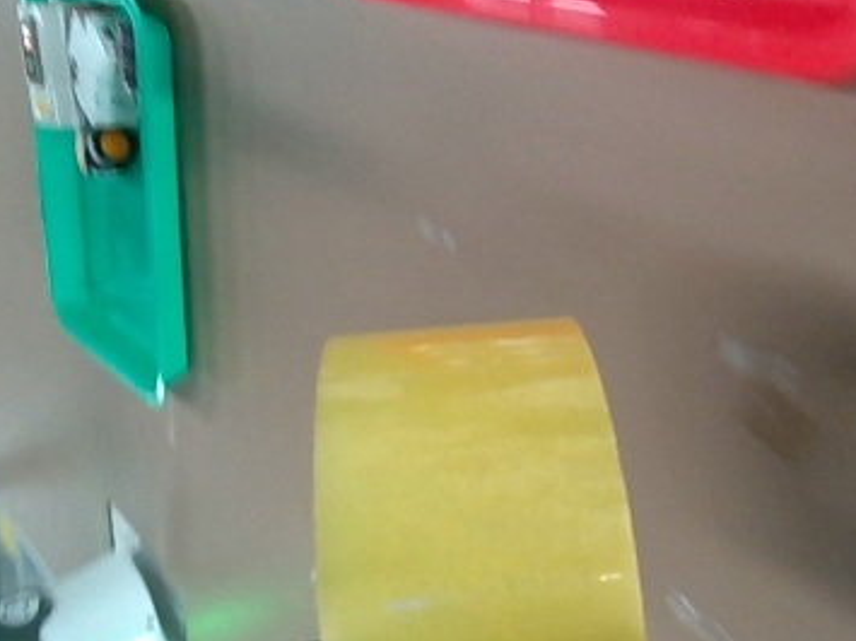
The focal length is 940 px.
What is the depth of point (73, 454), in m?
1.096
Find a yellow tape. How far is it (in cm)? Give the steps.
Location: (481, 625)
Endpoints: (321, 626), (641, 598)
Apparent size = sqrt((641 - 321)^2 + (626 - 598)^2) = 321 px
Physical size ≈ 4.6 cm
Distance from the camera = focal length * physical size / apparent size = 940 * 4.6 / 321 = 13.5 cm
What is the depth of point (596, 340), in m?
0.438
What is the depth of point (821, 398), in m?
0.359
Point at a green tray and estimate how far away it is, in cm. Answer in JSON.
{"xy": [112, 222], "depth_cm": 84.1}
